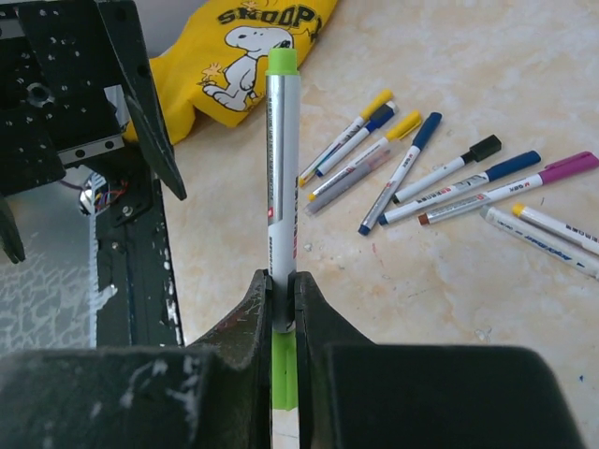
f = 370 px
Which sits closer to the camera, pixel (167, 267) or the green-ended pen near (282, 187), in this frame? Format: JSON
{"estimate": "green-ended pen near (282, 187)"}
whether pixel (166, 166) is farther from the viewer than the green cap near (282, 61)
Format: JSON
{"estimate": true}
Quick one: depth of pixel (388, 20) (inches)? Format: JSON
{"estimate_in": 17.8}
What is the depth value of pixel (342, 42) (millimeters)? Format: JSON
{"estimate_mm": 473}
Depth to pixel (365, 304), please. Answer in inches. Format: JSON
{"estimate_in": 12.6}
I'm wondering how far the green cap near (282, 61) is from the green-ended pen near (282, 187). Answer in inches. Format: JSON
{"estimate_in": 1.5}
